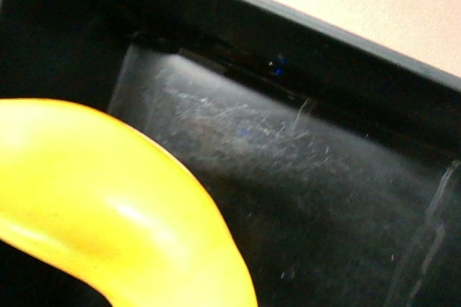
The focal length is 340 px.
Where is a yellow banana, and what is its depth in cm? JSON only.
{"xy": [58, 178], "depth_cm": 8.1}
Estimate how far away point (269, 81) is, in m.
0.200
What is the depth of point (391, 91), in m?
0.134
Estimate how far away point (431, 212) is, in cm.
20.9
